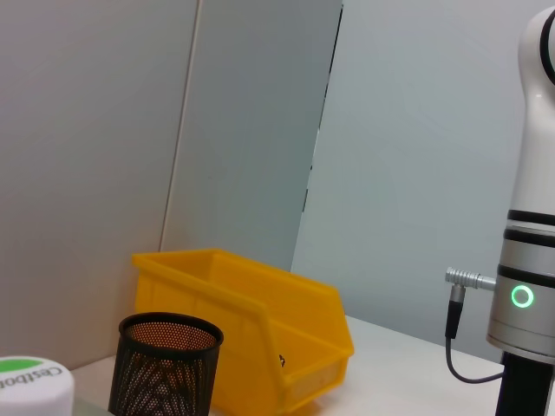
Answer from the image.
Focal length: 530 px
Check whether the distance from the camera to the spot at 83,321 is below 1100 millimetres. True or false?

true

Find the distance between the spot at 85,101 and the camera.

approx. 493 millimetres

I'm wondering how far the spot at 83,321 is from the spot at 85,101.

approx. 224 millimetres

If you measured straight from the spot at 427,224 to the spot at 401,292 with a ruler, what would you get?

approx. 130 millimetres

The spot at 401,292 is further than the spot at 108,335 by how much?

approx. 356 millimetres

what is distance between the spot at 192,251 and the spot at 303,129

approx. 355 millimetres

The spot at 192,251: less than 1100 millimetres from camera? True or false?

true

